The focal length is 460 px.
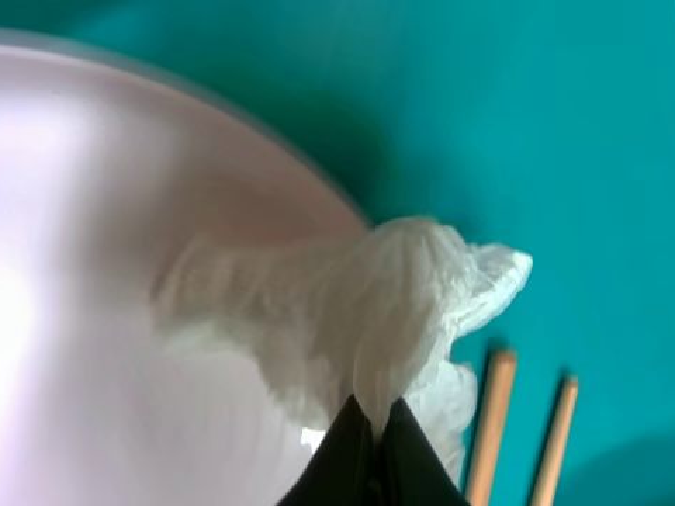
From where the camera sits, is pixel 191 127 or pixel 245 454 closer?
pixel 191 127

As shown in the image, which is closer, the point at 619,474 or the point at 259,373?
the point at 259,373

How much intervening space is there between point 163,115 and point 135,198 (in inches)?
0.82

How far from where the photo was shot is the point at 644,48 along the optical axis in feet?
0.37

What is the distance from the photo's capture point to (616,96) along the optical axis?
0.12 m

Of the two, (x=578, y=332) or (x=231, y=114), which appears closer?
(x=231, y=114)

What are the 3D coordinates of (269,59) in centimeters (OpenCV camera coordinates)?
(-1.6, -4.6, 11.0)

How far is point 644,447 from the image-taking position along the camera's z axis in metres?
0.15

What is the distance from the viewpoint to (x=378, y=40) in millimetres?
110

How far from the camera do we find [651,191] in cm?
12.4

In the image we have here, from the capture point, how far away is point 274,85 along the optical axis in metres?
0.11

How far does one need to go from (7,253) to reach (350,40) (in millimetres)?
95

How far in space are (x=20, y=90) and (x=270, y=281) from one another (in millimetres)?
65

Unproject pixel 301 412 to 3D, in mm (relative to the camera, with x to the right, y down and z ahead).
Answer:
(-9, 41, 119)

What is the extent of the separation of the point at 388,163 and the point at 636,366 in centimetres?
10.6

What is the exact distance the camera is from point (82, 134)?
0.10 m

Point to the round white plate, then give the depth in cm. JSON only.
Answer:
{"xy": [93, 281], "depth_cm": 11.7}

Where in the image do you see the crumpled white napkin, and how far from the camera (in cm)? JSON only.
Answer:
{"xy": [404, 304], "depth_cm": 8.9}

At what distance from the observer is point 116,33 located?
108 mm
